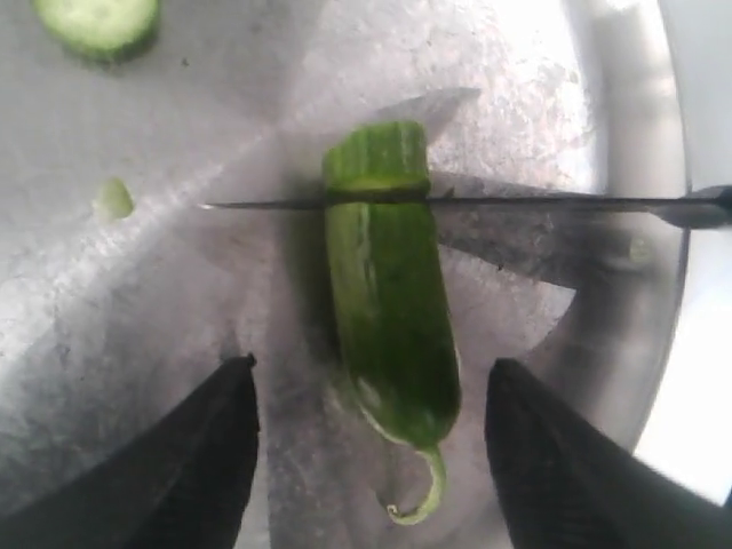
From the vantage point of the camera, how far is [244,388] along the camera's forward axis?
0.11 metres

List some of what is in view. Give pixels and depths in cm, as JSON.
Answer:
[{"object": "glossy green vegetable", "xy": [389, 309], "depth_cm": 10.7}, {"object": "steel plate", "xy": [184, 263], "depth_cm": 11.3}, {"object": "knife", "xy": [492, 205], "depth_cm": 14.6}]

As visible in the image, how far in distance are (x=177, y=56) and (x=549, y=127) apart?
98mm

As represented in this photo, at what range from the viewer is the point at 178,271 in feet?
0.37

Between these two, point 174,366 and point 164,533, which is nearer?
point 164,533

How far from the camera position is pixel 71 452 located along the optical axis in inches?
4.01

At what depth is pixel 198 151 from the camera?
115 mm

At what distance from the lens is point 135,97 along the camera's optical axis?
0.11 metres

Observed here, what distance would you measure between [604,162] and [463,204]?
0.168 feet

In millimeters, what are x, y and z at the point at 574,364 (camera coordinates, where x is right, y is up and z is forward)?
(57, -31, 153)

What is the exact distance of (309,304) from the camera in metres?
0.12

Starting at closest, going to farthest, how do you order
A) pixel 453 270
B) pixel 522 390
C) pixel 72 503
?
pixel 72 503
pixel 522 390
pixel 453 270

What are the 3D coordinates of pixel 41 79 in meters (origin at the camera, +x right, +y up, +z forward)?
(-0.060, 0.031, 0.105)

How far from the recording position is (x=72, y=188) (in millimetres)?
105

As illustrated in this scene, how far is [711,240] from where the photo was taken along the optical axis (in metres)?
0.18

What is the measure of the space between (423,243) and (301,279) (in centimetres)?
2.9

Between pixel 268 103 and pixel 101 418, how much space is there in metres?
0.07

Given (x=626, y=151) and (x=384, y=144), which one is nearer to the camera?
(x=384, y=144)
